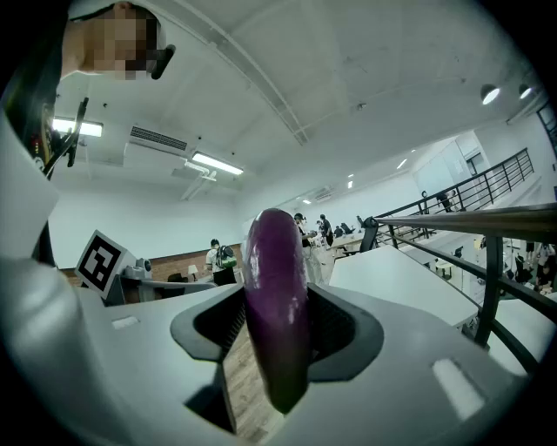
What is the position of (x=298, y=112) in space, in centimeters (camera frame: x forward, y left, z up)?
(212.8, -39.7, 210.6)

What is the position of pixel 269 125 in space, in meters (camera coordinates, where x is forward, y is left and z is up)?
(2.270, 0.182, 1.877)

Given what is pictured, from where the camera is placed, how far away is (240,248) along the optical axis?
4.000 meters

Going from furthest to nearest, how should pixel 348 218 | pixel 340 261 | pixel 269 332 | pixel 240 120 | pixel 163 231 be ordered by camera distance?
pixel 348 218
pixel 163 231
pixel 240 120
pixel 340 261
pixel 269 332

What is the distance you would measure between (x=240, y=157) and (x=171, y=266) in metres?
2.966

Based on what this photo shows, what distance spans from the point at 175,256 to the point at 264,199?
2671mm

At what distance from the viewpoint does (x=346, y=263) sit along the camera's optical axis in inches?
44.33

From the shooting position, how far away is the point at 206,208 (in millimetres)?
3364

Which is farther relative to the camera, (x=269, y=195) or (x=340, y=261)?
(x=269, y=195)

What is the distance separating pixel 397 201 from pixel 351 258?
4.828 m

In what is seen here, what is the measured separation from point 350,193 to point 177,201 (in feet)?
19.905

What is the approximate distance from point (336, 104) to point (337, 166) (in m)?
1.349

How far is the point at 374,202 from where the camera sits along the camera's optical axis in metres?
4.667

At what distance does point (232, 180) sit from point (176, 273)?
2.735 metres

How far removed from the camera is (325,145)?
8.964 feet

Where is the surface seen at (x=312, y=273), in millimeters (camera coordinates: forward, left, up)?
(2484, -687, -1066)

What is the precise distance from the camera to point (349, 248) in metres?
2.022

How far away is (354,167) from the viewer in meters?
2.563

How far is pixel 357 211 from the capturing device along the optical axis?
16.962 ft

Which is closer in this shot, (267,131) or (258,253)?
(258,253)

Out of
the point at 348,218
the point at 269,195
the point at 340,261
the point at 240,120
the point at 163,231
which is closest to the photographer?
the point at 340,261

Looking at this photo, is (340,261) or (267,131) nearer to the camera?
(340,261)

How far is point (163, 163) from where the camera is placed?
155.4 cm
